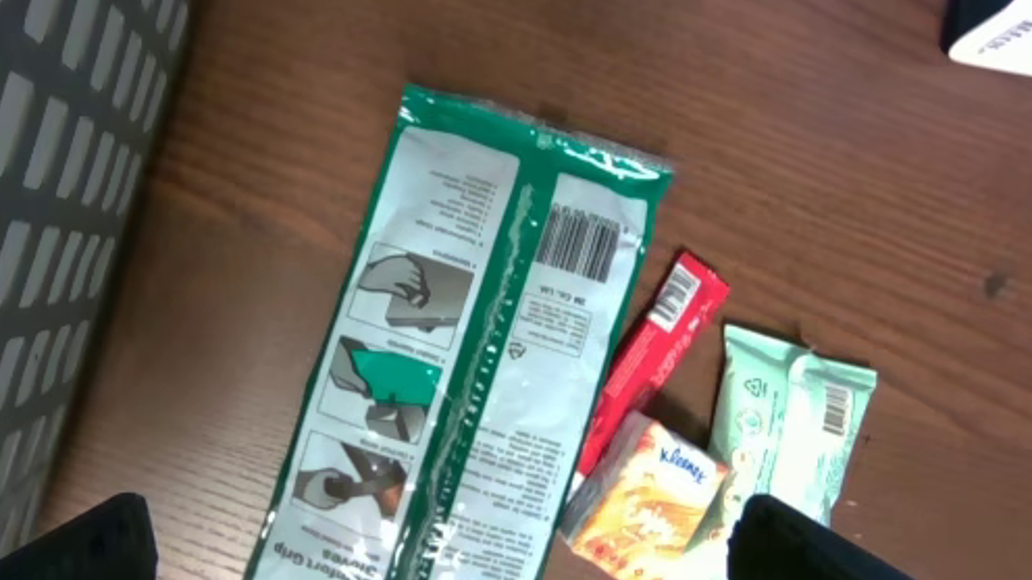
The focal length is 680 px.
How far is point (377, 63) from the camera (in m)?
0.340
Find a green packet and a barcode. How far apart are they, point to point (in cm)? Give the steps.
Green packet: pixel (506, 229), depth: about 32.6 cm
Barcode: pixel (581, 240), depth: about 32.8 cm
Difference across the image: about 3.7 cm
Depth difference = 32.8 - 32.6 = 0.2 cm
Straight-line distance = sqrt(difference across the image^2 + depth difference^2) = sqrt(3.7^2 + 0.2^2) = 3.7 cm
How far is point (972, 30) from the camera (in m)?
0.343
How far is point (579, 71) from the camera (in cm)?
34.8
